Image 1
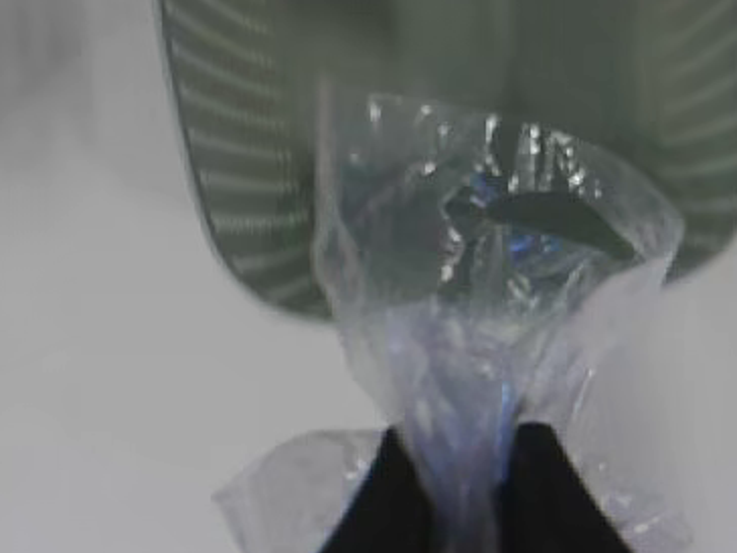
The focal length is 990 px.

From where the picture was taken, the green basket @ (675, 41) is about 31.7 centimetres away.
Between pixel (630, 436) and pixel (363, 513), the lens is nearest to pixel (363, 513).
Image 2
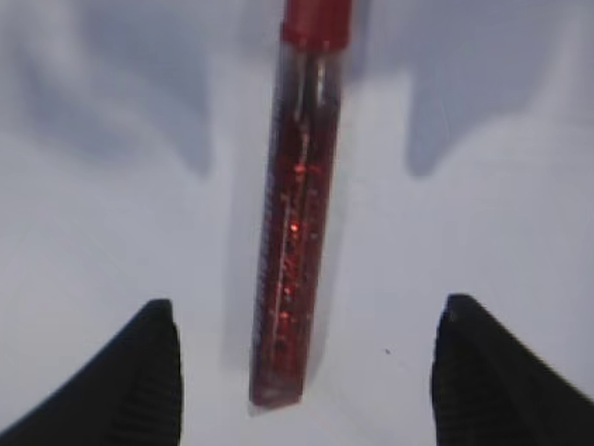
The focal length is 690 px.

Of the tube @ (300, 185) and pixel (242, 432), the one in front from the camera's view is the tube @ (300, 185).
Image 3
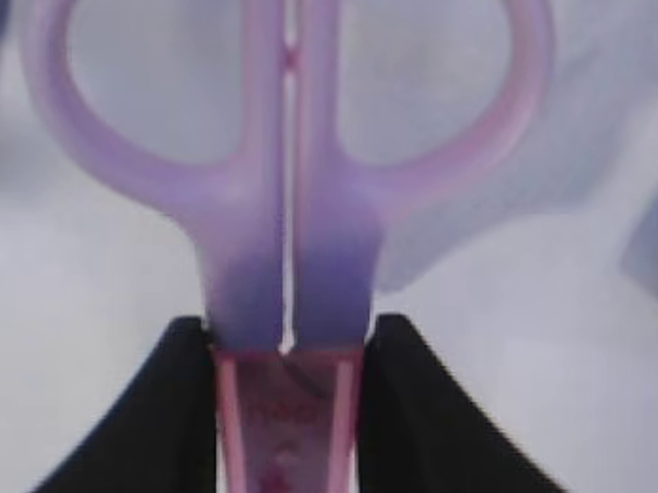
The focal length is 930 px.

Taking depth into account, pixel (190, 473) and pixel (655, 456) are 9.4 centimetres apart.
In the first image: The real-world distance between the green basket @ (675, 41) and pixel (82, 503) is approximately 25.8 centimetres.
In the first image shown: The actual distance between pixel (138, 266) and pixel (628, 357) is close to 17.4 centimetres.
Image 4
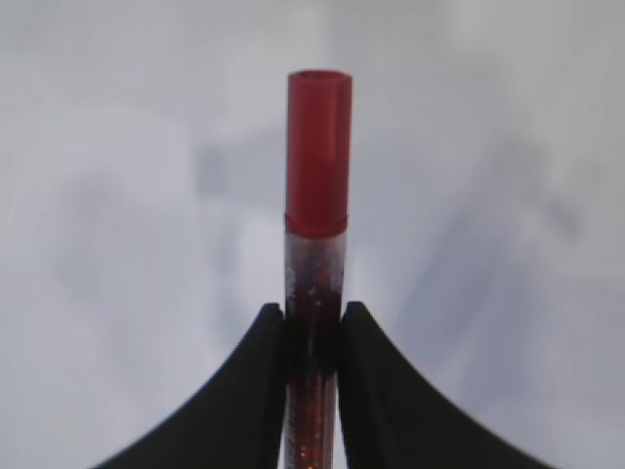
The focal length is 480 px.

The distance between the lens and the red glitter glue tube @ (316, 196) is 9.7 centimetres.
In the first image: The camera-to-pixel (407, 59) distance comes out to 33.9 centimetres.
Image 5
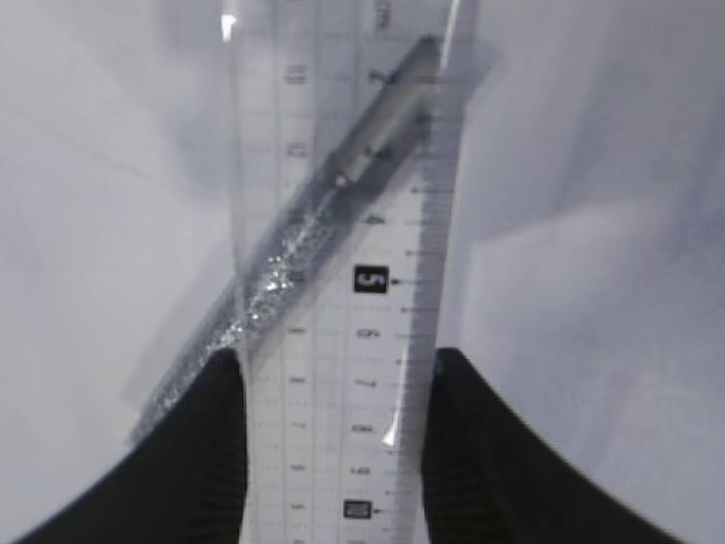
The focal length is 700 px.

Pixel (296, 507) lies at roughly 14.1 centimetres from the camera.
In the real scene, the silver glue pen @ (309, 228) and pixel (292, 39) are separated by 2.9 centimetres, point to point.
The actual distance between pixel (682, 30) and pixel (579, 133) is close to 2.6 centimetres.
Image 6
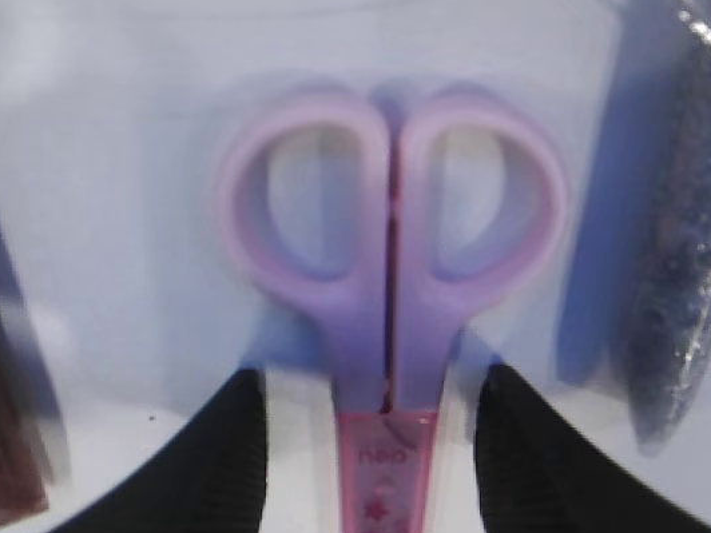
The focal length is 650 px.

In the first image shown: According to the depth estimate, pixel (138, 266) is 36.1 centimetres from the camera.
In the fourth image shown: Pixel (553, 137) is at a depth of 22.4 centimetres.
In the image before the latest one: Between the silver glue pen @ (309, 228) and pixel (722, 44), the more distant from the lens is pixel (722, 44).
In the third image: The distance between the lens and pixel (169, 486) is 8.3 centimetres.
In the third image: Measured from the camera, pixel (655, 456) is 16.0 centimetres away.
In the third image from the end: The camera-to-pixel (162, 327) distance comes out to 22.9 centimetres.
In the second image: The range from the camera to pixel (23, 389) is 20.2 centimetres.
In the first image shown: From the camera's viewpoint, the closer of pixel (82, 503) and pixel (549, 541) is pixel (549, 541).
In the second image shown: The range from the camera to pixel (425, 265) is 17.0 centimetres.
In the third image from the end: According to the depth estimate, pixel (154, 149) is 22.8 centimetres from the camera.
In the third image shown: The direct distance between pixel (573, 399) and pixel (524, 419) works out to 0.9 centimetres.
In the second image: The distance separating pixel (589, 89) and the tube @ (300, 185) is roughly 6.5 centimetres.
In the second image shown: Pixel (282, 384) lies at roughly 17.8 centimetres from the camera.
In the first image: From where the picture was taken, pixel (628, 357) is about 33.7 centimetres away.
